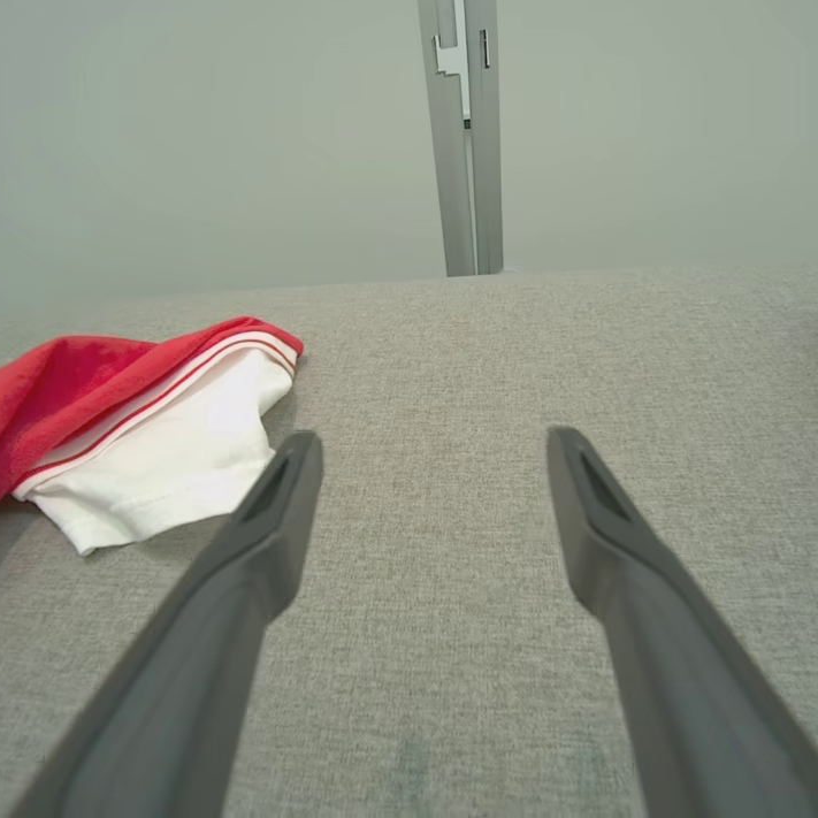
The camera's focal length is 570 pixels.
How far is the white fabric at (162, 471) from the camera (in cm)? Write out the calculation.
Physical size ~ 11.0 cm
Edges: (67, 535), (289, 388)
Size in the image = sqrt((289 - 67)**2 + (535 - 388)**2) = 266 px
Depth = focal length * physical size / size in the image = 570 * 11.0 / 266 = 23.6 cm
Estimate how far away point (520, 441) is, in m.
0.249
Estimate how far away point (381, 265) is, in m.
0.736
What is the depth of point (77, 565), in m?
0.223
